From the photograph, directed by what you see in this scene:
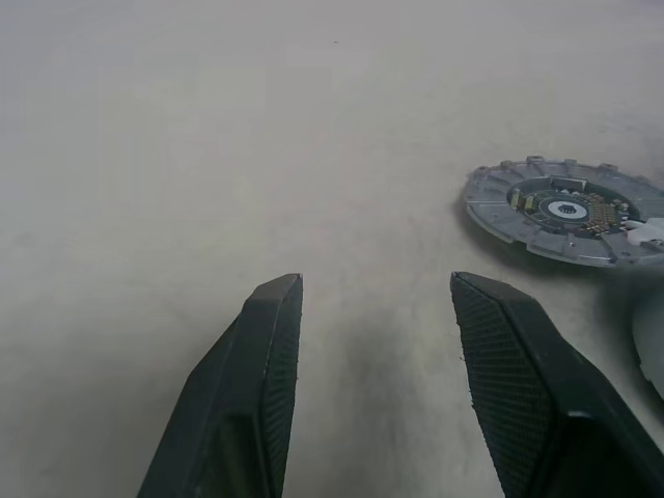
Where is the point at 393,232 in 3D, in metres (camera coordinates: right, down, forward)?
(0.024, -0.007, 0.165)

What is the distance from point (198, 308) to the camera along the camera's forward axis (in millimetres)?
136

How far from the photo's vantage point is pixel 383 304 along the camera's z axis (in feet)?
0.458

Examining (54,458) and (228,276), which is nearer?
(54,458)

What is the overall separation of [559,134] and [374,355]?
181 mm

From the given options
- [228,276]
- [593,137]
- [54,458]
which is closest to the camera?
[54,458]

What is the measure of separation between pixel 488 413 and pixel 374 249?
8.5 cm

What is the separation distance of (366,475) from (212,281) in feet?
0.264

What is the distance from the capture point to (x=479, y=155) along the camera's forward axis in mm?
208

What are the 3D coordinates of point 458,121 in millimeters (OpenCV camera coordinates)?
(70, -72, 229)

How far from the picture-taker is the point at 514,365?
69mm

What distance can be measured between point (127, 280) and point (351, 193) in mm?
95

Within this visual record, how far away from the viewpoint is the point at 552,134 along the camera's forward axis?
8.93 inches

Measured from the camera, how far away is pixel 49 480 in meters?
0.091

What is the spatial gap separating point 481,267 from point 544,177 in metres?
0.060

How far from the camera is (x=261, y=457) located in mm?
64

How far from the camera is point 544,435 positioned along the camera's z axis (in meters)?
0.061

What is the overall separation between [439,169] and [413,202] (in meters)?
0.031

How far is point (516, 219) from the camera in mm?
150

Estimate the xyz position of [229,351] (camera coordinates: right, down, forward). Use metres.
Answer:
(-0.017, 0.017, 0.068)

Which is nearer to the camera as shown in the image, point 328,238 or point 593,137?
point 328,238

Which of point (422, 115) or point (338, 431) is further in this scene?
point (422, 115)

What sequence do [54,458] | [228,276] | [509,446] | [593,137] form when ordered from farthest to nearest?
[593,137] → [228,276] → [54,458] → [509,446]
